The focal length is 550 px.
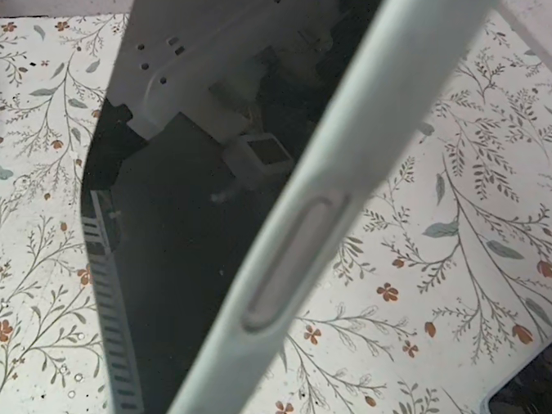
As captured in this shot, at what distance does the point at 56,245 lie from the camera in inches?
17.73

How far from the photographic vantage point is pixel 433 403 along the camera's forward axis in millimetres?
450

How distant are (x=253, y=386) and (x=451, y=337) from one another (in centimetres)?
43.8

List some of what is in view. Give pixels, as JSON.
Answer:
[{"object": "pale blue-green case", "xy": [392, 104]}]

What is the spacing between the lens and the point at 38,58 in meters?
0.577

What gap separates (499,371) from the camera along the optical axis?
0.479m

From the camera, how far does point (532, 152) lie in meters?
0.640

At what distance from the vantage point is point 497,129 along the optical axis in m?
0.652

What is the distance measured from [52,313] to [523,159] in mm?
494

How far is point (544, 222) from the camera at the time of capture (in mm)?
581

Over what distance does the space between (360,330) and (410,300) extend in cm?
5.4

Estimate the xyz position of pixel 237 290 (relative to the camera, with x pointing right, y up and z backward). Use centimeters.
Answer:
(-0.5, -0.9, -6.7)

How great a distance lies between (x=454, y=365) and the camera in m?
0.472

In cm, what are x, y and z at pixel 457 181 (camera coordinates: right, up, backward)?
(17.3, 2.8, -59.2)

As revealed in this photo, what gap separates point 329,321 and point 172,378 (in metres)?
0.399
